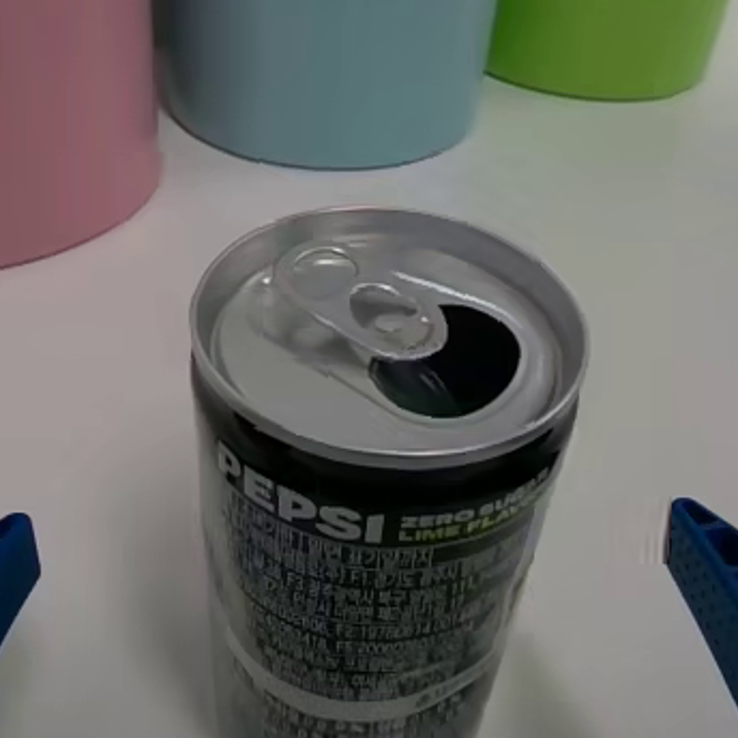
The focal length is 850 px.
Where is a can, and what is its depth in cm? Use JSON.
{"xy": [385, 550], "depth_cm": 10.1}
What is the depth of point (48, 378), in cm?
24.6
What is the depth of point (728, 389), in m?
0.256
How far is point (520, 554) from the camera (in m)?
0.114
